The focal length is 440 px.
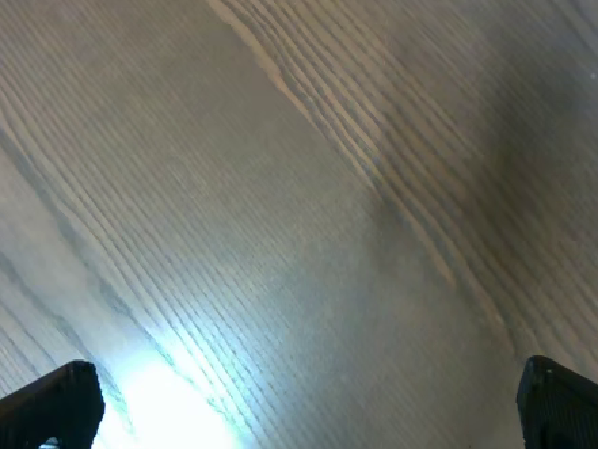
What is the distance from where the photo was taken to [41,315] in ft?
1.06

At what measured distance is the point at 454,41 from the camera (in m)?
0.33

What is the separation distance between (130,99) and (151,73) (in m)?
0.03

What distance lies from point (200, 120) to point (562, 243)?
0.28 m

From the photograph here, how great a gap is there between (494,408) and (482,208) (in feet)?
0.47

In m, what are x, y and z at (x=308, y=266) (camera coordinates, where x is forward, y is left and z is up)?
(0.320, -0.007, -0.030)

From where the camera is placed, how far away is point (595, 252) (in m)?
0.32

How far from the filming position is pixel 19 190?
33.0 centimetres

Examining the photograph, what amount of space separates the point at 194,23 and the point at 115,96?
0.08m

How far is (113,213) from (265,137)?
126 mm

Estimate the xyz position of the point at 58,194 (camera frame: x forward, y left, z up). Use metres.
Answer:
(0.329, 0.181, 0.022)

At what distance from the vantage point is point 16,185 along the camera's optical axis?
331 millimetres

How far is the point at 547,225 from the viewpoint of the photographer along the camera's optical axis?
31.8 cm

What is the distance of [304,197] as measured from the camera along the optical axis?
324 millimetres

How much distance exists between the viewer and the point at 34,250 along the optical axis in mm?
326

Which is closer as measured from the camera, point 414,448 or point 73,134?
point 414,448

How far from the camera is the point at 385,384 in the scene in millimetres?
311

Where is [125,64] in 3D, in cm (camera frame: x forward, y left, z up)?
(33.7, 13.3, 12.3)

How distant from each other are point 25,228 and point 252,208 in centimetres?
17.3

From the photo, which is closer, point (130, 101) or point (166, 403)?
point (166, 403)
